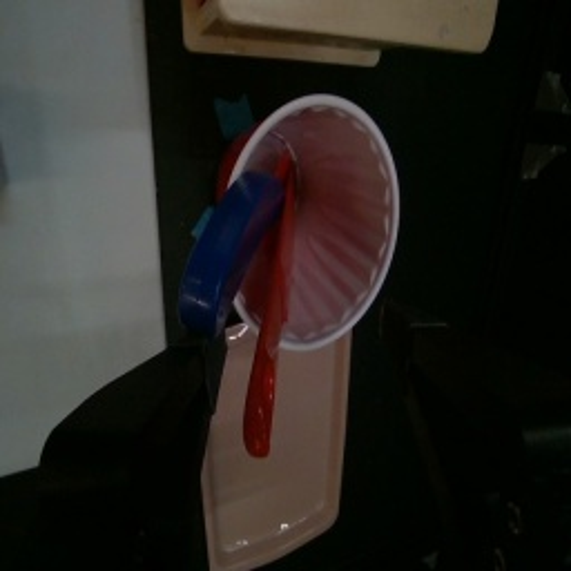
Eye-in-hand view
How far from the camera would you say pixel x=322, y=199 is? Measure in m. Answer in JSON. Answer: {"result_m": 0.247}
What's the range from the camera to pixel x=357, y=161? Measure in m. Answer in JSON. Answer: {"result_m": 0.208}
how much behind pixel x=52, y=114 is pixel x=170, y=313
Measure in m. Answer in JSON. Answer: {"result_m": 0.067}
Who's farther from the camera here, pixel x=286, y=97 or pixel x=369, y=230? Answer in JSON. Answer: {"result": "pixel x=286, y=97"}
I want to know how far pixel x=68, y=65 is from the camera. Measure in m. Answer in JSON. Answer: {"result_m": 0.209}
